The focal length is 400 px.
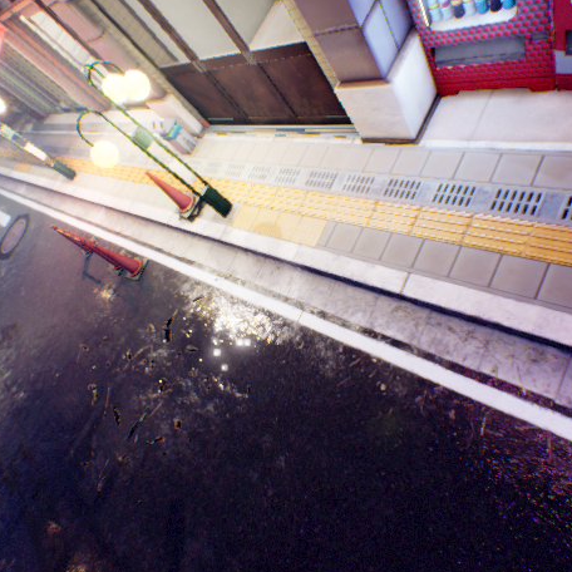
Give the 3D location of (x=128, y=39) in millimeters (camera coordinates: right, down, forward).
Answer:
(-2229, -3485, 5520)

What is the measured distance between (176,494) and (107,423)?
1.73 metres

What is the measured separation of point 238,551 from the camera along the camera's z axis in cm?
388

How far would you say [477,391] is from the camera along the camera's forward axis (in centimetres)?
336

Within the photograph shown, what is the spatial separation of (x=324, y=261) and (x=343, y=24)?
2.23 m

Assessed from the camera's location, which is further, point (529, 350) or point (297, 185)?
point (297, 185)

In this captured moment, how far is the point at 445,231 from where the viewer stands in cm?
382

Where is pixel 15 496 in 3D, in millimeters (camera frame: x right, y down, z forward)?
(-4119, 3185, 6058)

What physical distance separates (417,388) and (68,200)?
9.32 meters

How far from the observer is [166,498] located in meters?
4.57

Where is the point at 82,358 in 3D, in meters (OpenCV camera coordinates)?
(-3.39, 1.19, 6.59)

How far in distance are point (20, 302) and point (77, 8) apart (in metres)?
6.24

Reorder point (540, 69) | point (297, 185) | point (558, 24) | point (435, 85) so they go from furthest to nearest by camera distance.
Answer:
1. point (297, 185)
2. point (435, 85)
3. point (540, 69)
4. point (558, 24)

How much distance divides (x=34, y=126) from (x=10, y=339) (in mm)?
8625

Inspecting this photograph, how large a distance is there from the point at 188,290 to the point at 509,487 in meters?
4.39

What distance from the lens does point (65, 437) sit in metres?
5.98

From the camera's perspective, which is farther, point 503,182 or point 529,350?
point 503,182

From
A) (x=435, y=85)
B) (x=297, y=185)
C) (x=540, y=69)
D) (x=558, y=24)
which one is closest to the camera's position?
(x=558, y=24)

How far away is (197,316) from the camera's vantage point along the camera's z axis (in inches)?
217

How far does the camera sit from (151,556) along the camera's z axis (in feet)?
14.3

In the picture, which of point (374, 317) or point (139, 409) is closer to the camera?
point (374, 317)

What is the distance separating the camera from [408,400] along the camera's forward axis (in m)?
3.61

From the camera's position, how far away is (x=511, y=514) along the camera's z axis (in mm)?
2941
